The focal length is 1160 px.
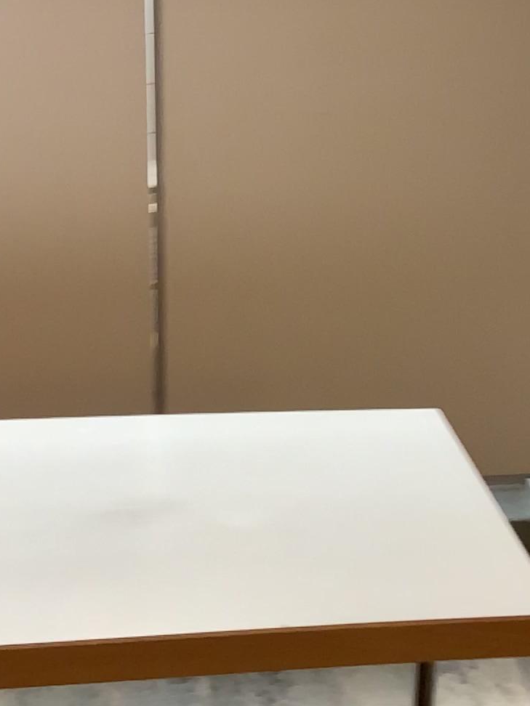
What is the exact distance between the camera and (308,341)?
3412mm

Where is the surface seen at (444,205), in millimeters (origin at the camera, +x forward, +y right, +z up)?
(3330, 521, 428)

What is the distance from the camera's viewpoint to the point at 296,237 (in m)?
3.32

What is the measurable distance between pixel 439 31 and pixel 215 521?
1.79 m

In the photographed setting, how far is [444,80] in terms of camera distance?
3215 mm

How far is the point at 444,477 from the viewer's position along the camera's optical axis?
2.13m

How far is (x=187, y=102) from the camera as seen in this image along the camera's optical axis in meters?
3.17

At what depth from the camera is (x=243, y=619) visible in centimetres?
165

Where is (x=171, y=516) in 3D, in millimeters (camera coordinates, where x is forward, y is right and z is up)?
(1960, -151, -266)

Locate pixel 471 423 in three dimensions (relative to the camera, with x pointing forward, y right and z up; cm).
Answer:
(354, 63, -22)

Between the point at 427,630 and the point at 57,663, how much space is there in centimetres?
51

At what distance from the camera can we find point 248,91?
317 centimetres

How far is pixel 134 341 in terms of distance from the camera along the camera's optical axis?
336 cm

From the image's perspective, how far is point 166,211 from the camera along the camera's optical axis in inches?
128
